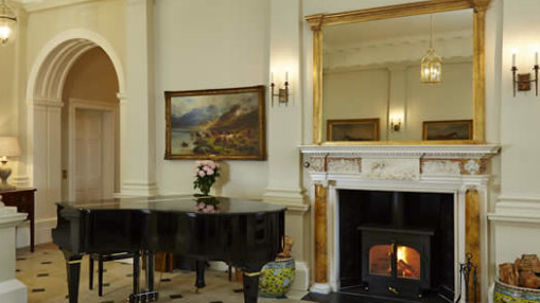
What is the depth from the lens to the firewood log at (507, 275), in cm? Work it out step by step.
Opposite edges: (508, 262), (508, 284)
True size parallel to the image plane ≈ 18.2 cm
Size in pixels = 284 - 262 = 22 px
Focal length ≈ 500 px
Depth = focal length · true size / size in pixels = 500 · 18.2 / 22 = 413.6 cm
